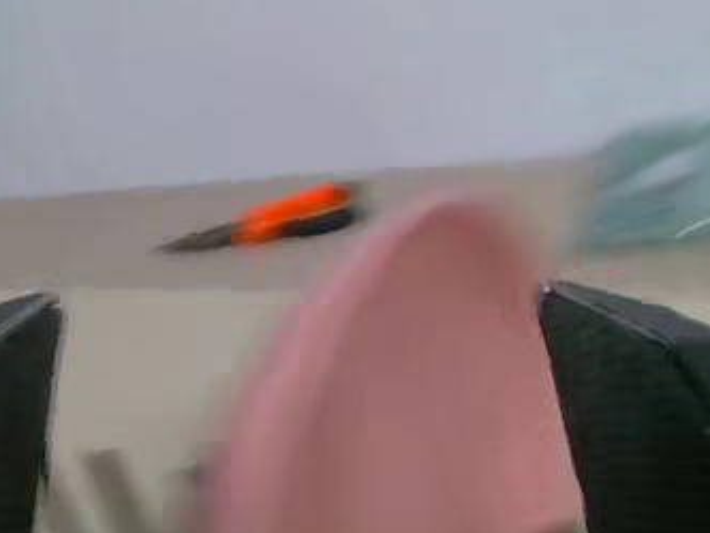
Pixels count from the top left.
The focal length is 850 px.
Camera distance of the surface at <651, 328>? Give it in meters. Roughly 0.08 m.
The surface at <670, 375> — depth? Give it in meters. Roughly 0.08 m.
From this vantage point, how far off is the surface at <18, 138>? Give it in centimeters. Maybe 82 cm.
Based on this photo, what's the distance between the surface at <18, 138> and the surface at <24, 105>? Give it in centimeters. Close to 4 cm.
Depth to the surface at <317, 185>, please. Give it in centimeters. 73 cm.
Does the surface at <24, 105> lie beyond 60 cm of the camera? Yes
